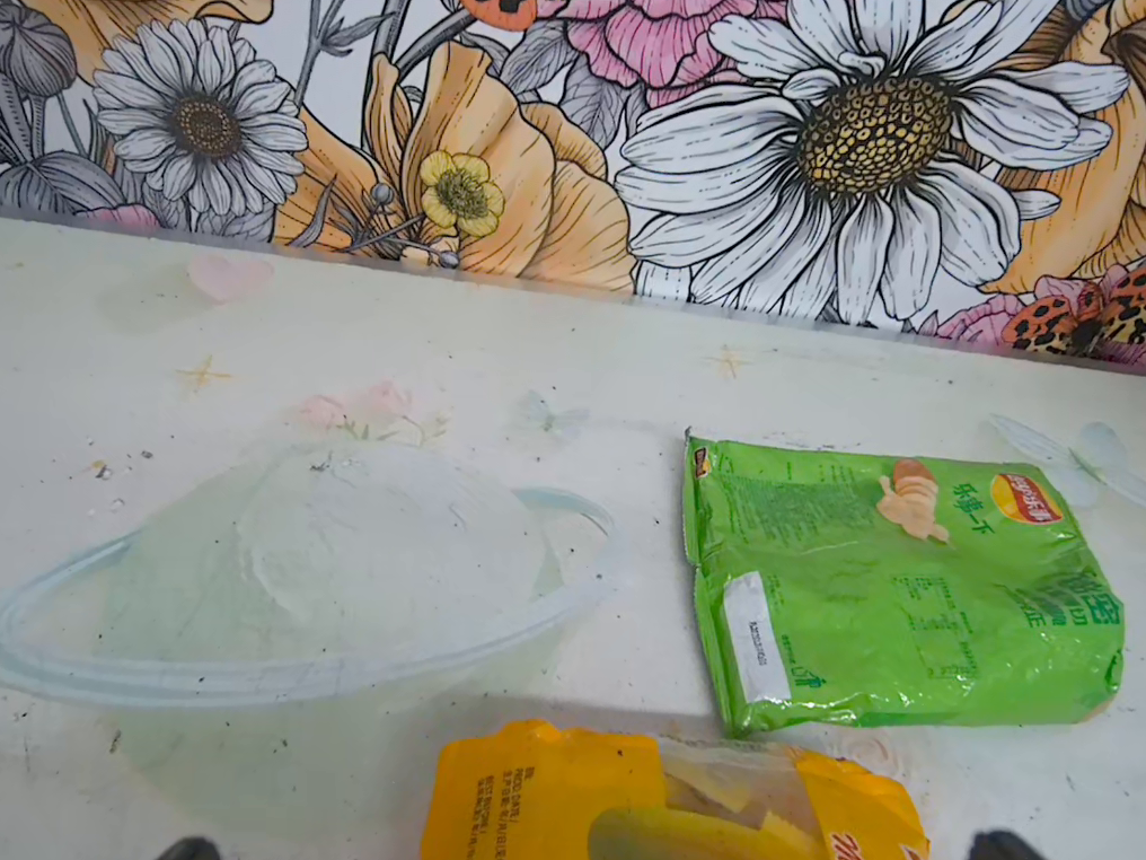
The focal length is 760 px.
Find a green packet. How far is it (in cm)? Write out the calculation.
Pixel: (901, 590)
Opposite edges: (694, 584), (1099, 568)
Apparent size = √((1099 − 694)² + (584 − 568)²) = 405 px
True size ≈ 20.7 cm
Depth = focal length × true size ÷ apparent size = 760 × 20.7 ÷ 405 = 38.8 cm
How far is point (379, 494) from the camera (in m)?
0.388
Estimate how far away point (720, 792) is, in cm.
24.5
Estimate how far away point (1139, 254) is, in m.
0.602
